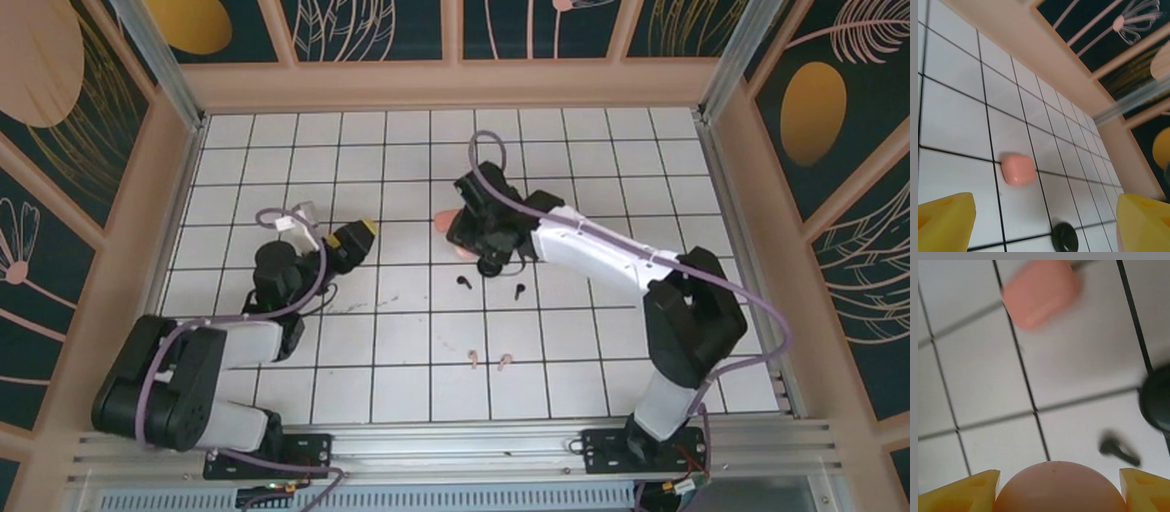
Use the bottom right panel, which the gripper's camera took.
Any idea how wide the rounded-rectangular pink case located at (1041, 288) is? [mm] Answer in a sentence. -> For the rounded-rectangular pink case located at (1041, 288), the width is 59mm.
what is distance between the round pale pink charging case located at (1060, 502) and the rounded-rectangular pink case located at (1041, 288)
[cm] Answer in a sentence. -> Measured in 3D, the distance from the round pale pink charging case located at (1060, 502) to the rounded-rectangular pink case located at (1041, 288) is 14.7cm.
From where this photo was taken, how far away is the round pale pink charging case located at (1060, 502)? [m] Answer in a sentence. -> From the viewpoint of this photo, the round pale pink charging case located at (1060, 502) is 0.088m away.
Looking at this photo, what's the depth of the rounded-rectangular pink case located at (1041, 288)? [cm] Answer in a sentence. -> The rounded-rectangular pink case located at (1041, 288) is at a depth of 18.2cm.
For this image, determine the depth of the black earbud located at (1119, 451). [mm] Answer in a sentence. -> The camera sees the black earbud located at (1119, 451) at a depth of 187mm.
